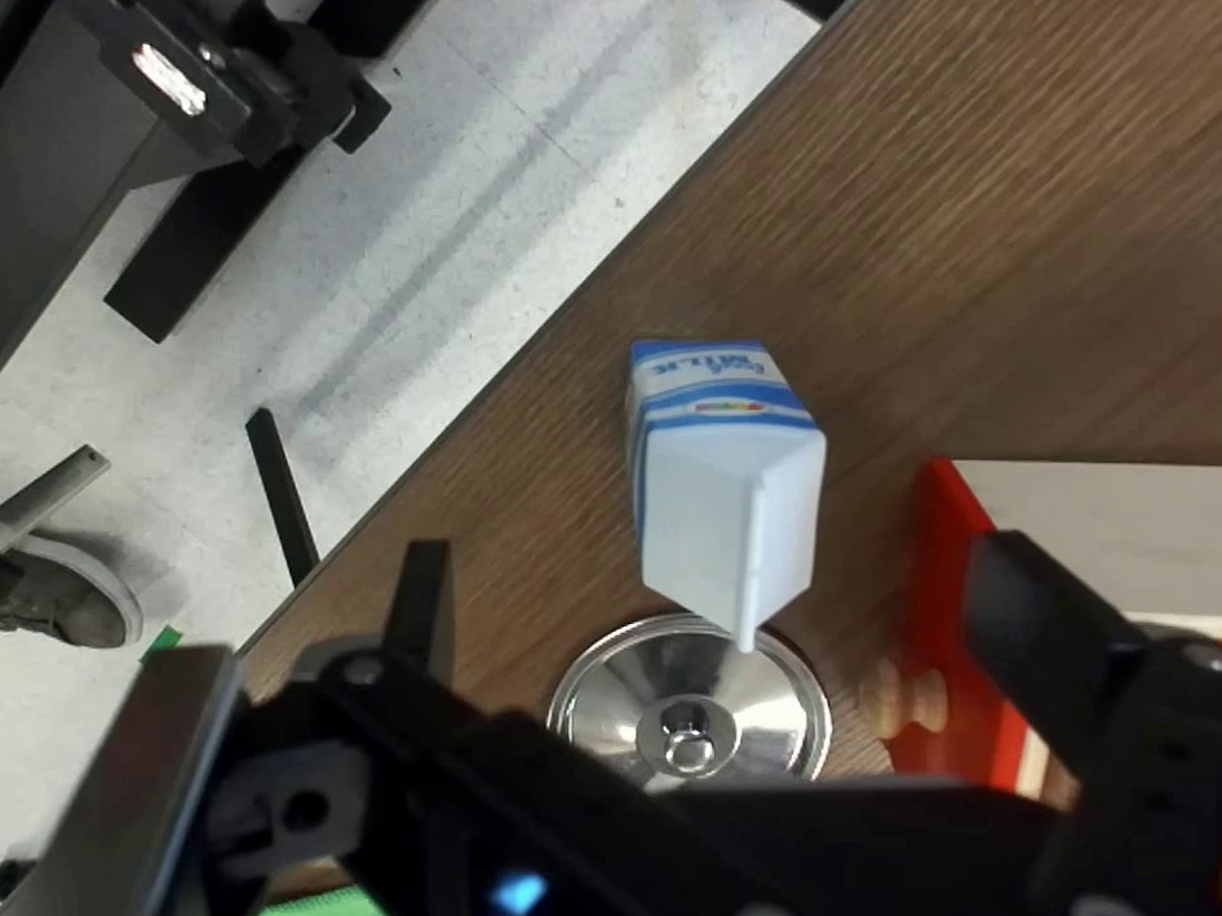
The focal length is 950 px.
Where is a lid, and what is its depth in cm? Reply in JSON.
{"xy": [683, 708], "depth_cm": 33.0}
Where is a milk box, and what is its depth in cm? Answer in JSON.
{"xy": [724, 430], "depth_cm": 21.3}
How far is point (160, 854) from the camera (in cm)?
8.2
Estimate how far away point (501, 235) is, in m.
1.031
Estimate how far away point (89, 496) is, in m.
1.134
